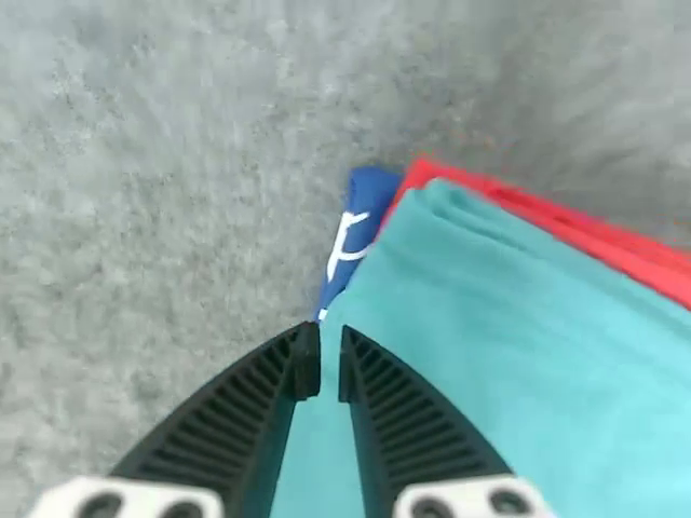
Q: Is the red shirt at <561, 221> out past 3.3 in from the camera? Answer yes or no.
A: Yes
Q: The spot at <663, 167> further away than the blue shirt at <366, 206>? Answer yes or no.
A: Yes
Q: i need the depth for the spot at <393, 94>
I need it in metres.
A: 0.18 m
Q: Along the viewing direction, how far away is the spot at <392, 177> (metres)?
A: 0.18 m
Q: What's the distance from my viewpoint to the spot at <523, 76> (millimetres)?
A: 186 mm
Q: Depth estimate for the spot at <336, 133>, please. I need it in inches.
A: 7 in
